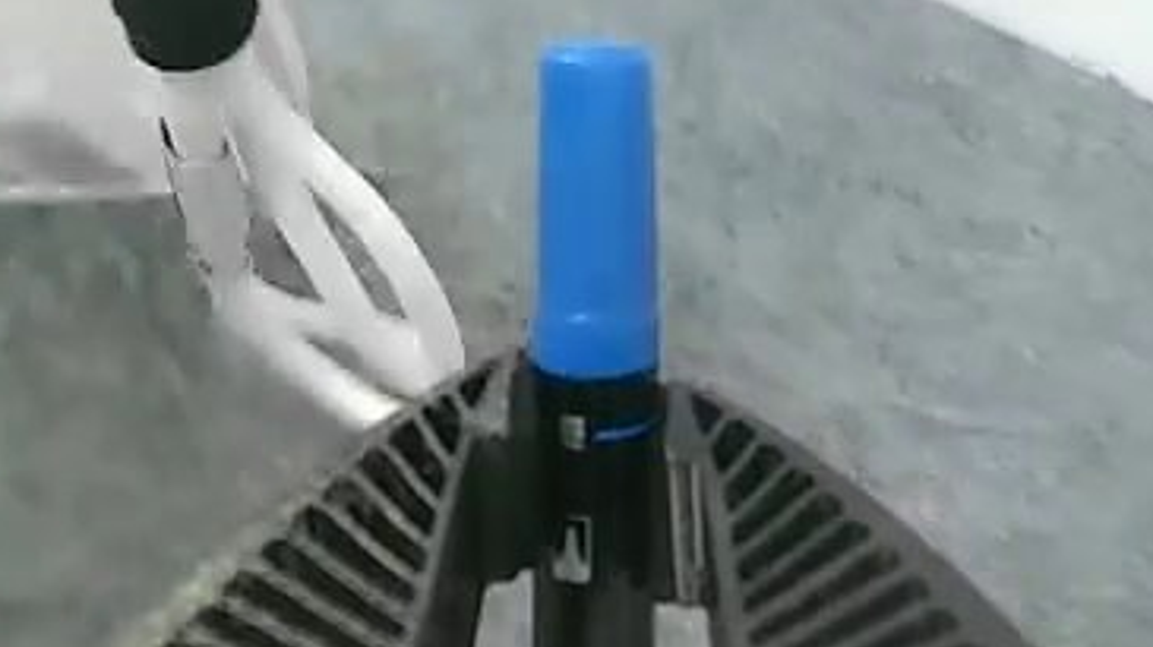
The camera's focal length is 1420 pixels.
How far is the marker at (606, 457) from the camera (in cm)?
12.1
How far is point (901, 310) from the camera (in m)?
0.330
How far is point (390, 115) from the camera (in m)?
0.351
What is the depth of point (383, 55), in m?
0.367
